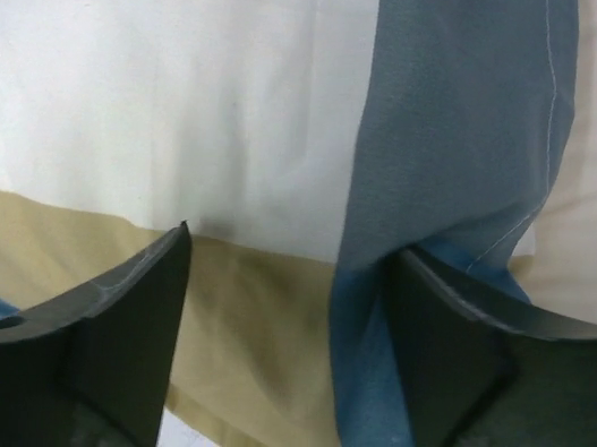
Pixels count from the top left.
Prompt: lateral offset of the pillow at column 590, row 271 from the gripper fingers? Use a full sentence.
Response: The left-right offset of the pillow at column 590, row 271 with respect to the end effector is 14.6 centimetres to the right.

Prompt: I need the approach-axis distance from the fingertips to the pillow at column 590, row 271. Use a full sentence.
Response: Along where the gripper points, the separation between its tips and the pillow at column 590, row 271 is 1.9 centimetres.

